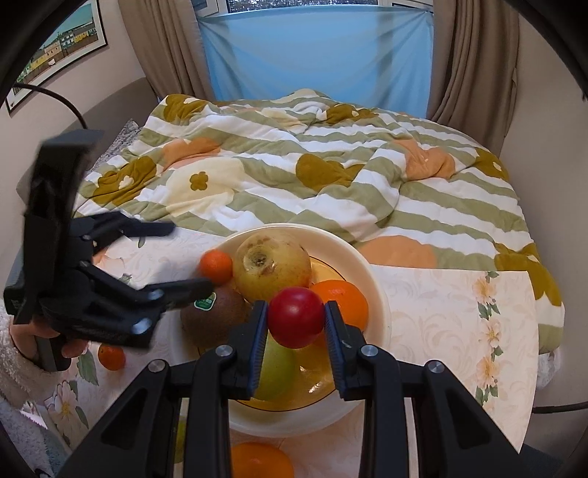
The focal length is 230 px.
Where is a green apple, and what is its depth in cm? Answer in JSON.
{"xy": [278, 367], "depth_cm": 14.4}
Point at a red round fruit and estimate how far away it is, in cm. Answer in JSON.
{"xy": [297, 311], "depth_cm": 10.7}
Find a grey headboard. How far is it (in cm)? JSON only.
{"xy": [133, 102], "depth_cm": 91.7}
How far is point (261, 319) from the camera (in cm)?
10.2
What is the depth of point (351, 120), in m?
0.796
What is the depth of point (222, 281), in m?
0.206
